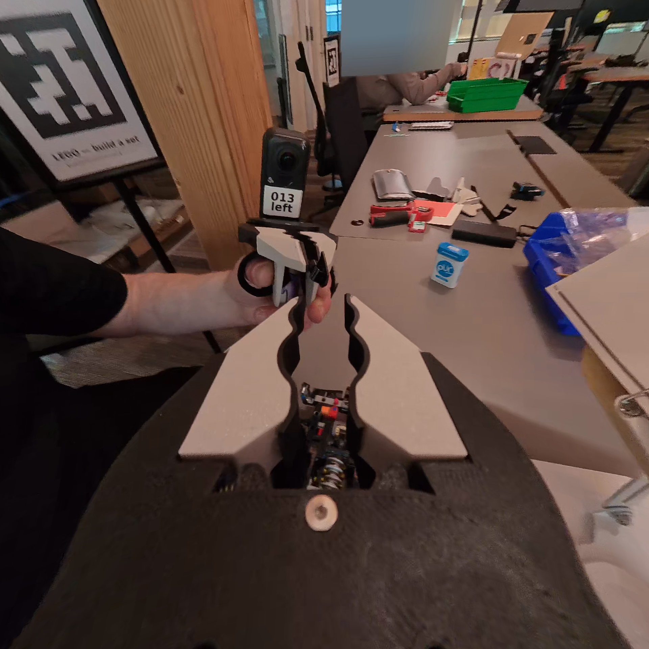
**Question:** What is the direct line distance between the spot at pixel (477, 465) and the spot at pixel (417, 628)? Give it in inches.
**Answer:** 1.3 inches

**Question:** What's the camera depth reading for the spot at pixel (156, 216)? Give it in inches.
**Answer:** 81.9 inches

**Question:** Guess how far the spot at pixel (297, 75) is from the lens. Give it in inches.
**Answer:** 154.0 inches

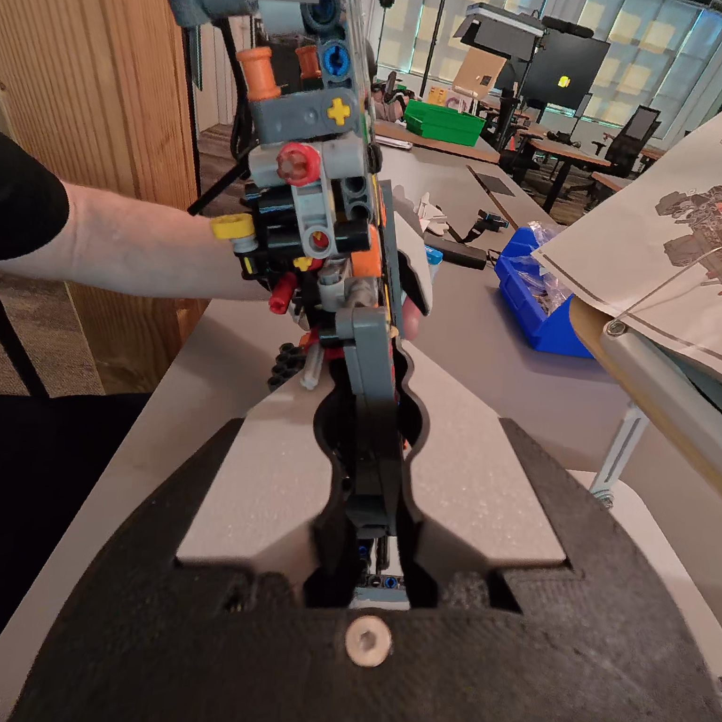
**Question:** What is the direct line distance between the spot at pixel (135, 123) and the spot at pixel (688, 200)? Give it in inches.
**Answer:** 24.2 inches

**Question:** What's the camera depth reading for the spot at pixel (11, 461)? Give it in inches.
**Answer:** 14.1 inches

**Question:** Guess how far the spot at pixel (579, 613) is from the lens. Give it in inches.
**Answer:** 2.1 inches

